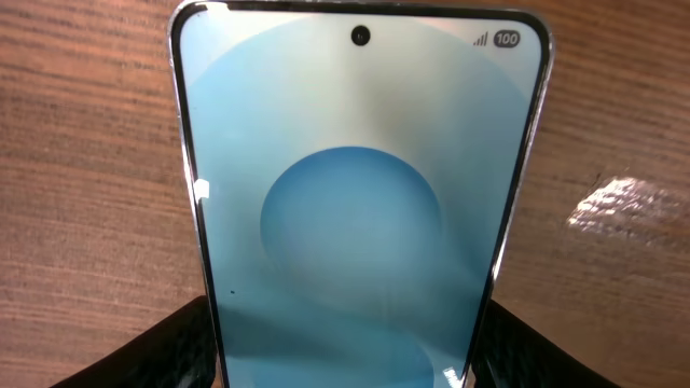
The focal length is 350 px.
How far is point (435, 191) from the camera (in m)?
0.07
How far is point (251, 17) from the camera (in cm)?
6.1
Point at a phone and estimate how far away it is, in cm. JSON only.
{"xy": [360, 106], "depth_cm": 6.7}
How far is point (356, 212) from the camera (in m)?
0.07
